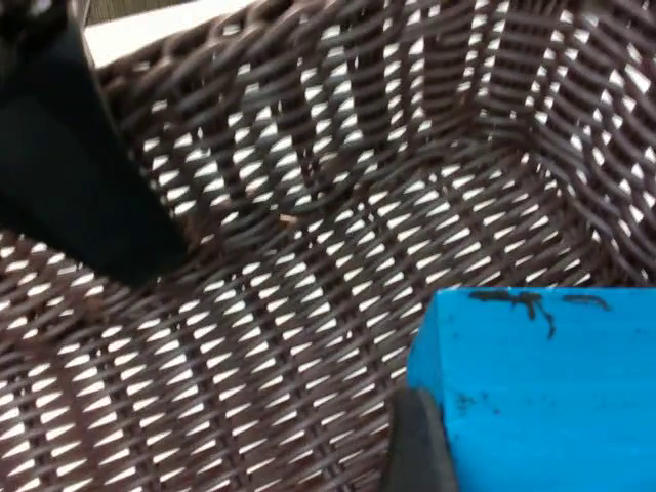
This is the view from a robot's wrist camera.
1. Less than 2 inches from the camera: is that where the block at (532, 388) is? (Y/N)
N.
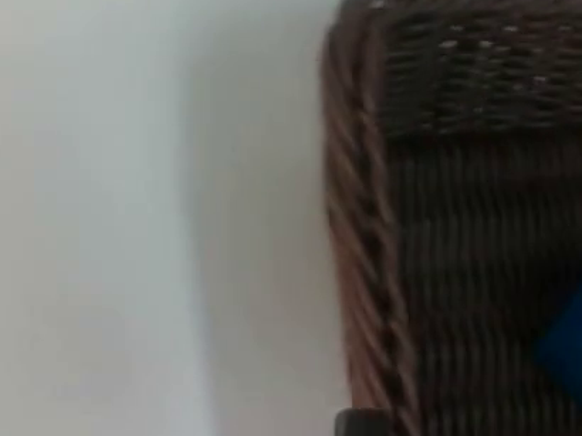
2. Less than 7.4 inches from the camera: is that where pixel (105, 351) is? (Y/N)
N.
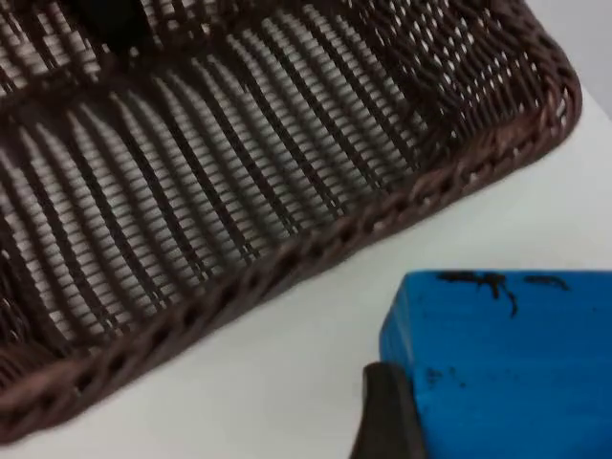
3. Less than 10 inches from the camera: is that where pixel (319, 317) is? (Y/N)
N.
